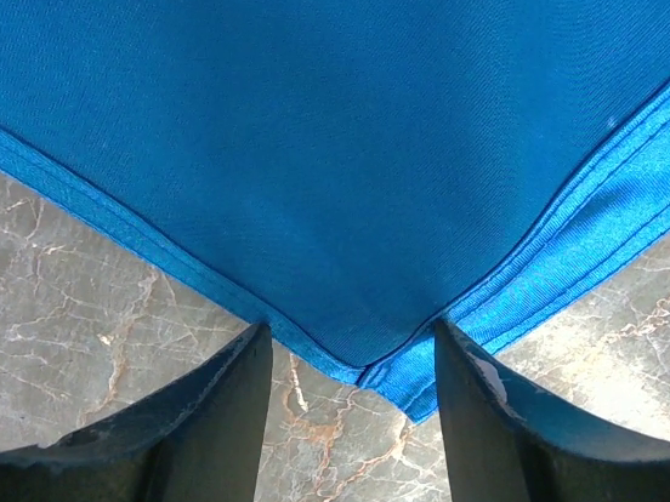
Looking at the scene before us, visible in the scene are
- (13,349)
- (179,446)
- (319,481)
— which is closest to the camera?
(179,446)

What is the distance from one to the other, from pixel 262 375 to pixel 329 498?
92 mm

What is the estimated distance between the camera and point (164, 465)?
0.07 metres

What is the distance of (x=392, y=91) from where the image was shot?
0.12m

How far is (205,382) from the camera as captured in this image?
98 millimetres

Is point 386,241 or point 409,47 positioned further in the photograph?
point 386,241

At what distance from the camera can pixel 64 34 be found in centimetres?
11.8

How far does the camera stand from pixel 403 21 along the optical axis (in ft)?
0.37

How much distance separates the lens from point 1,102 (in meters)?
0.12

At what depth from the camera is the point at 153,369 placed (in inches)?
6.58

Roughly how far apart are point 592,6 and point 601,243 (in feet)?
0.20

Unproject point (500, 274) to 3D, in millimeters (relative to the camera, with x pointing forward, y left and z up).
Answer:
(142, -46, -7)

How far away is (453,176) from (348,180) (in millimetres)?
26

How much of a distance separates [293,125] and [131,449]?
83 mm

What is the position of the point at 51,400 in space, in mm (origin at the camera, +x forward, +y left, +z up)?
(175, 94, -50)

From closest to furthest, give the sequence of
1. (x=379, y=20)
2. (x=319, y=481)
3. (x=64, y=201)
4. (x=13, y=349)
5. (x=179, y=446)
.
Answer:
(x=179, y=446), (x=379, y=20), (x=64, y=201), (x=13, y=349), (x=319, y=481)

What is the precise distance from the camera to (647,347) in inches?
6.17

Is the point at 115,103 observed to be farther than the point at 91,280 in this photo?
No

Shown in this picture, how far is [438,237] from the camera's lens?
5.40 inches

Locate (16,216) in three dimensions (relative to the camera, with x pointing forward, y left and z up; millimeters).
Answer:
(142, 84, 9)

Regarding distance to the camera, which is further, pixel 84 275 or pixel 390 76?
pixel 84 275

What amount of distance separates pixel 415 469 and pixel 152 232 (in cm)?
12.5

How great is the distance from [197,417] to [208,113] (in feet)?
0.24
